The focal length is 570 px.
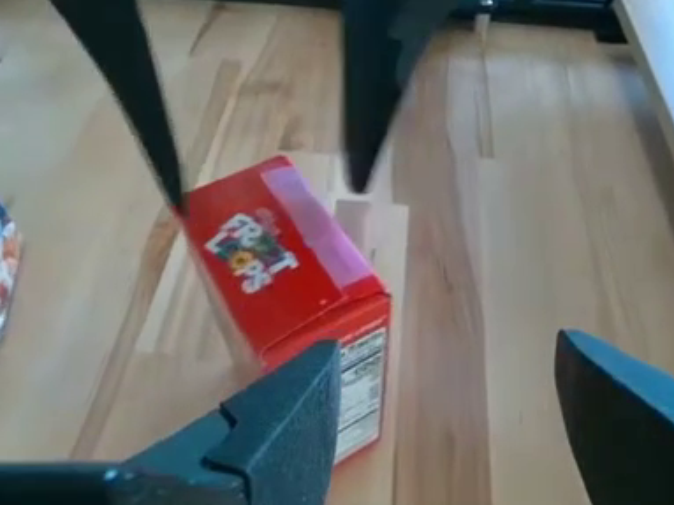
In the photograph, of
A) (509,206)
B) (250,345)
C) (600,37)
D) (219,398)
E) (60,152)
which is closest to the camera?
(250,345)

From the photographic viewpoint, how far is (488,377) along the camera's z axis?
27.6cm

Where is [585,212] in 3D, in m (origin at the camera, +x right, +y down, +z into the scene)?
(0.155, -0.025, 0.342)

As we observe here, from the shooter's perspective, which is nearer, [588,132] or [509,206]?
[509,206]

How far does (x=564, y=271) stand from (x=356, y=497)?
16.8 centimetres

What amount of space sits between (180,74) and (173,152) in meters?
0.300

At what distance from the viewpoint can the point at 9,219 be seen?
31.8cm

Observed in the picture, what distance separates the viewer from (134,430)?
26.8 cm

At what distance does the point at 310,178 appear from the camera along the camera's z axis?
36.4 cm

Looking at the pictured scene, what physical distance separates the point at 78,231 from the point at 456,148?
0.780 feet

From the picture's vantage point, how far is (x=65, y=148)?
38.5 centimetres

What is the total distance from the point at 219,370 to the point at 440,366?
0.109 metres

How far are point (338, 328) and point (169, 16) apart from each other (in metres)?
0.409

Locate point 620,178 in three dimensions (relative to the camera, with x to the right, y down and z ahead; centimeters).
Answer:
(18.7, -4.9, 35.8)

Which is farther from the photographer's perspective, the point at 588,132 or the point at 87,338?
the point at 588,132

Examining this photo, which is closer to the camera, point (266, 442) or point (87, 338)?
point (266, 442)

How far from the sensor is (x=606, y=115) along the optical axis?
397 mm

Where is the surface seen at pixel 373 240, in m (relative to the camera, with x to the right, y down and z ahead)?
(0.022, -0.007, 0.332)

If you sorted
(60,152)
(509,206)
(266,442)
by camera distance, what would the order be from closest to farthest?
(266,442)
(509,206)
(60,152)

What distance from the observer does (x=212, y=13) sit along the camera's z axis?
1.594 ft

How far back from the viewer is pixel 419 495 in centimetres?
24.4

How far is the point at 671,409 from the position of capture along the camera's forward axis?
0.067 meters
